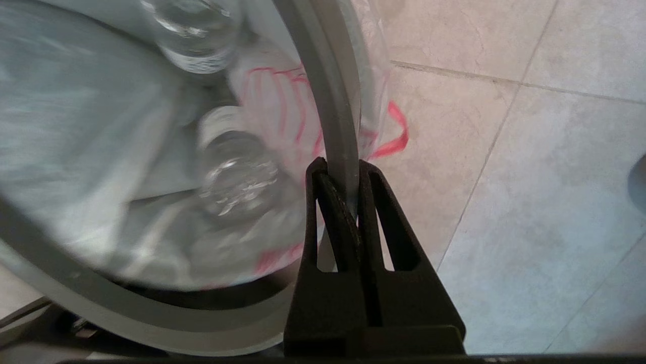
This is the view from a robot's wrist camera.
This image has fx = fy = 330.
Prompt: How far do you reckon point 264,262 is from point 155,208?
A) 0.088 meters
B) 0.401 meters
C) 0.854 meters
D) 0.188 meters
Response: A

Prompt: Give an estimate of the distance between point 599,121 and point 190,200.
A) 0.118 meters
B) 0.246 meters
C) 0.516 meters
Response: C

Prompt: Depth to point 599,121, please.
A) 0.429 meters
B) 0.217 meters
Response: A

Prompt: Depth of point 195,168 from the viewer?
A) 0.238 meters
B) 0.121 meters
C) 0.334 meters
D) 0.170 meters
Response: A

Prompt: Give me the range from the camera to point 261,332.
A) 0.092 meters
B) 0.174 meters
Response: B

